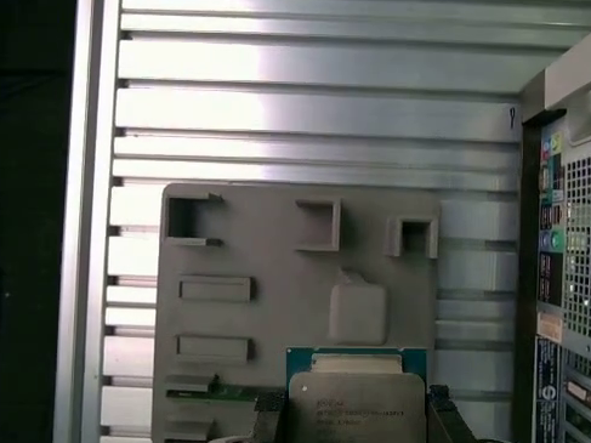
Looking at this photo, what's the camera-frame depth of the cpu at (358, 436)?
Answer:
14.7 cm.
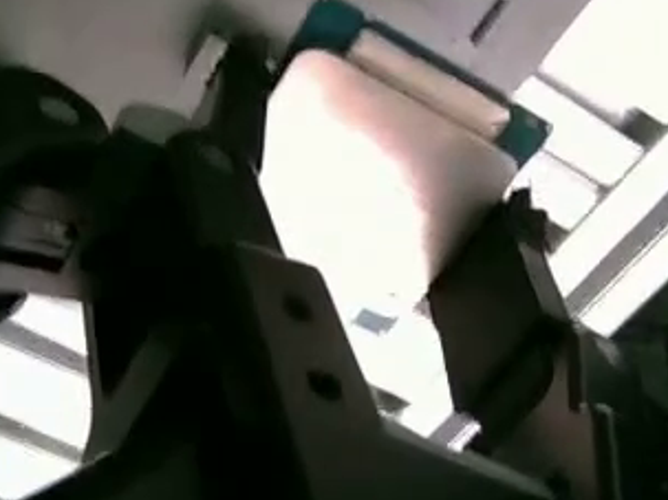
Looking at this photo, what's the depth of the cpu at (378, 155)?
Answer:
14.0 cm.
